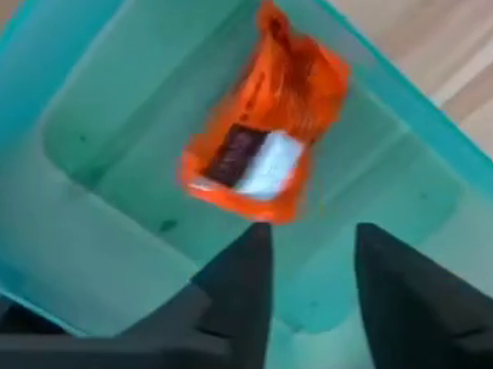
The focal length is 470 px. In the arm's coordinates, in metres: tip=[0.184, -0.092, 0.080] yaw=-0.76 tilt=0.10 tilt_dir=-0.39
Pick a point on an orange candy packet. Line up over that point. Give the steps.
Orange candy packet: pixel (246, 167)
Spot straight below the gripper: (290, 169)
Gap right in the image ≈ -0.016 m
Gap up in the image ≈ 0.001 m
Image right, in the arm's axes = (cos(yaw), sin(yaw)) = (cos(-0.76), sin(-0.76)) = (0.725, -0.689)
Image up, in the arm's axes = (-sin(yaw), cos(yaw)) = (0.689, 0.725)
Move = gap right * image right + gap up * image up = -0.016 * (0.725, -0.689) + 0.001 * (0.689, 0.725) = (-0.011, 0.012) m
New position = tip + move = (0.184, -0.092) + (-0.011, 0.012) = (0.173, -0.080) m
Length of the move = sqrt((-0.011)^2 + 0.012^2) = 0.016 m
Lined up already (within 0.02 m)? 0.016 < 0.02, so yes
